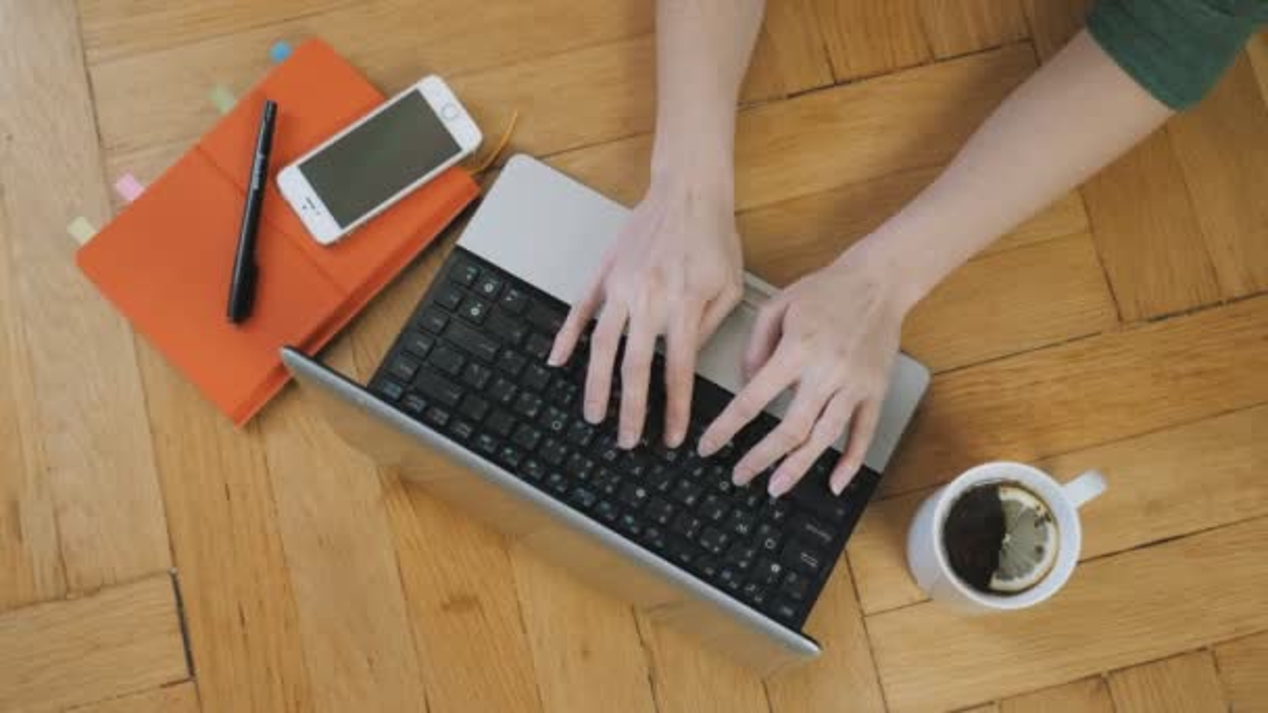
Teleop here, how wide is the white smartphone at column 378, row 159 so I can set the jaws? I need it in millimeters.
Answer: 56
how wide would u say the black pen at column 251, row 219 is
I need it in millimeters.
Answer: 11
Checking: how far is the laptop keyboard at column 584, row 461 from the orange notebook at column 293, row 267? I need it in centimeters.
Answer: 23.4
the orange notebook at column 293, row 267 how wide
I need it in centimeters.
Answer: 14.9
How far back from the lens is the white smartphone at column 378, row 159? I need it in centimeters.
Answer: 102.6
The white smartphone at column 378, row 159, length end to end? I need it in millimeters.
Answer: 126
